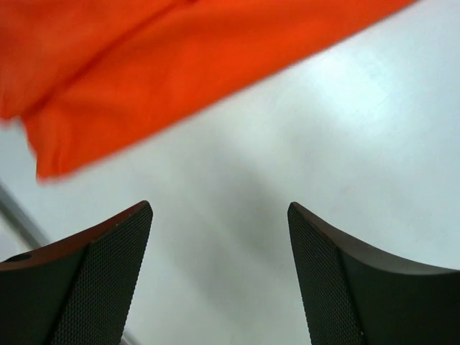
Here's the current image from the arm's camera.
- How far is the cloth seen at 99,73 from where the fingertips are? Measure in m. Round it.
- The separation between the fingertips and the cloth seen at 99,73 measures 0.22 m.
